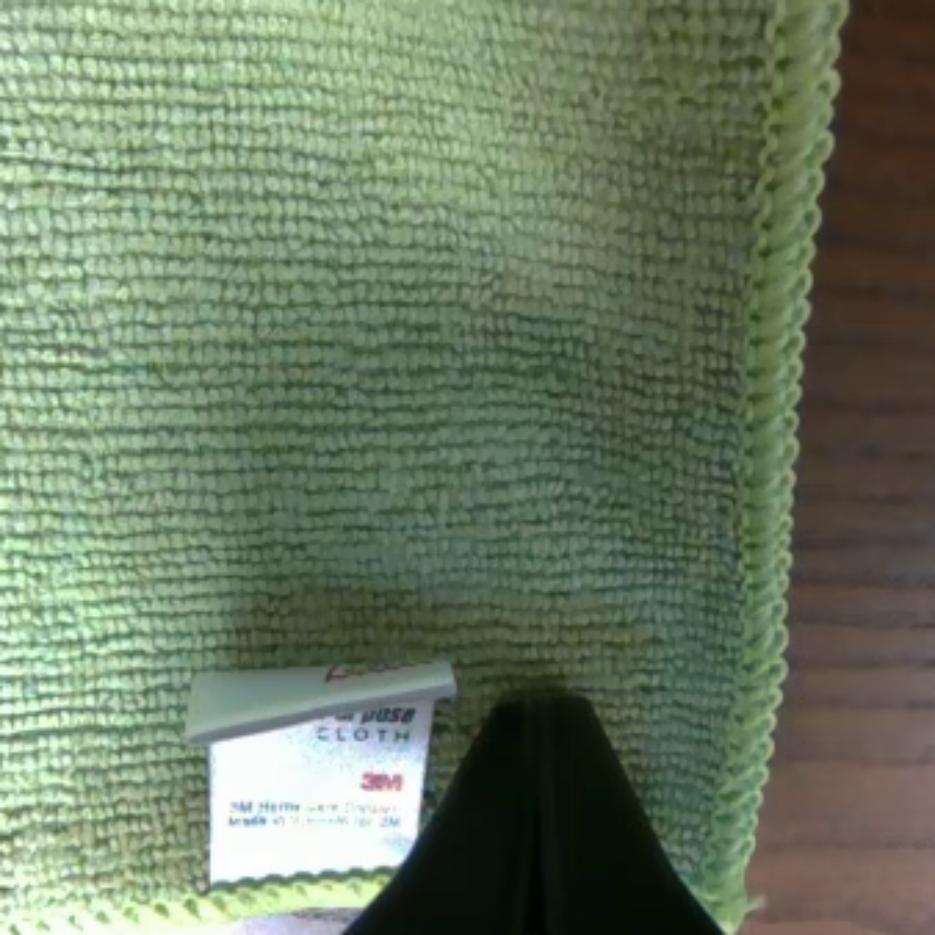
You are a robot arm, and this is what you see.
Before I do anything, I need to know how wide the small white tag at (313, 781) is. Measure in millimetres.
20 millimeters.
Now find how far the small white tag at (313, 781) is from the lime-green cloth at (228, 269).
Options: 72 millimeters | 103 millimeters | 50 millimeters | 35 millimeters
50 millimeters
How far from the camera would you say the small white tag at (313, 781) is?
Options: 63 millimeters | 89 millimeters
89 millimeters
